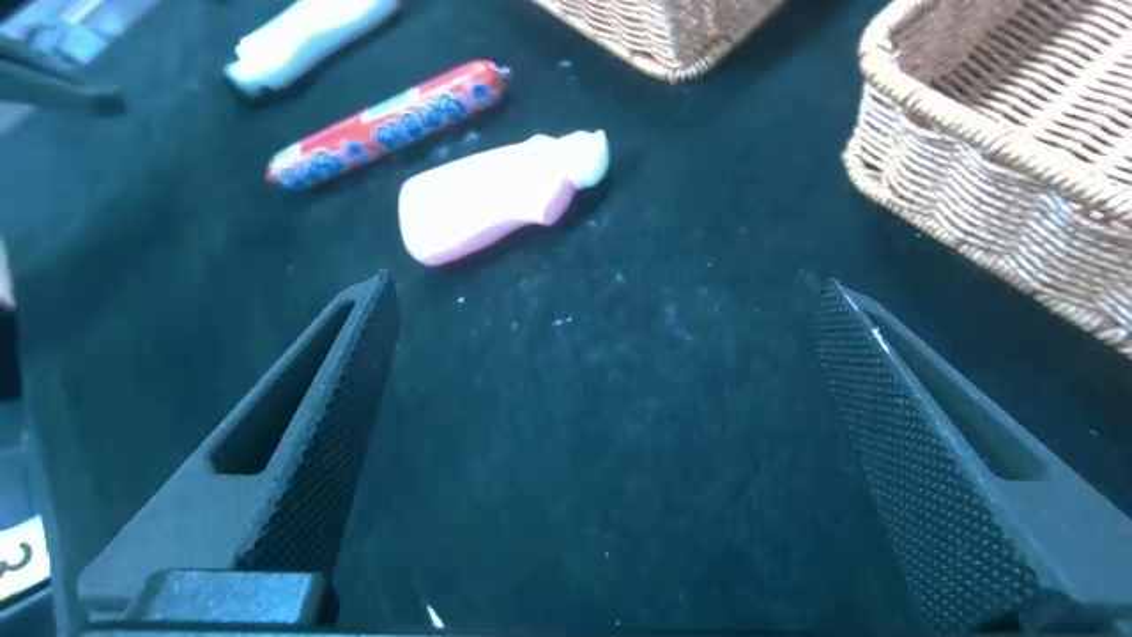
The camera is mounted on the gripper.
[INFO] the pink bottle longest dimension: 12.1 centimetres.
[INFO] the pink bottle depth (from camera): 30.6 centimetres.
